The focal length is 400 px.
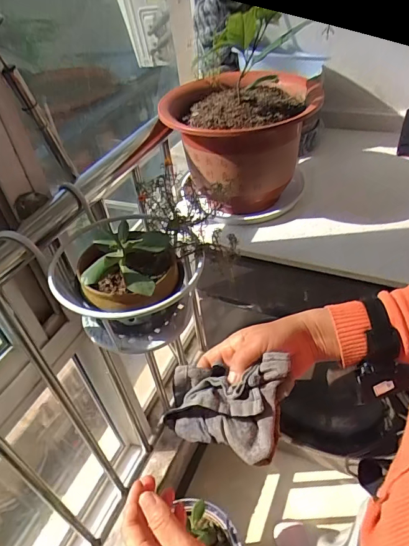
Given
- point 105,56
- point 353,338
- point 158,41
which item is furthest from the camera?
point 158,41

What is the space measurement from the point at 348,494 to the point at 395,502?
1.051 m

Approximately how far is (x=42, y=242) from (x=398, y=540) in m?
0.555

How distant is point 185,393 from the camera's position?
0.436 m

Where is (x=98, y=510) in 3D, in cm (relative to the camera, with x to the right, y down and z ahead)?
(-26.7, 59.9, 101.7)

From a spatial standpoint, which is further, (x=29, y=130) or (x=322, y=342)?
(x=29, y=130)

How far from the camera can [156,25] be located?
1303mm

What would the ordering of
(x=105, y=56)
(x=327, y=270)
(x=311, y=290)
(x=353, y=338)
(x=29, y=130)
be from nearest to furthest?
(x=353, y=338)
(x=29, y=130)
(x=327, y=270)
(x=311, y=290)
(x=105, y=56)

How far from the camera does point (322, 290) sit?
3.075 ft

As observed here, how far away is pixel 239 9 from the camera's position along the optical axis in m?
0.571

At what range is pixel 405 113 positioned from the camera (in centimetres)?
103.8

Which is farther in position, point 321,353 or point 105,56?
point 105,56

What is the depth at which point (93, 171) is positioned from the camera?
2.203 ft

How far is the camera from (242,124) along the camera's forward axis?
0.741 metres

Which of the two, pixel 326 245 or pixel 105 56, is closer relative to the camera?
pixel 326 245

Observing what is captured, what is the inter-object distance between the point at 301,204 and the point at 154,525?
678 mm

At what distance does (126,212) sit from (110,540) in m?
1.148

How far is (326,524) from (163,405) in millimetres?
585

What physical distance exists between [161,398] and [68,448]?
0.300 m

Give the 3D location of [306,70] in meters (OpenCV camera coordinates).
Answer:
(0.238, -0.470, 0.938)

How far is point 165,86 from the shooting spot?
96.8 cm

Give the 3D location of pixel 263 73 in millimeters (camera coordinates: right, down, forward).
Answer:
(133, -454, 916)

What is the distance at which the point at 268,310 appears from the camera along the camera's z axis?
937mm
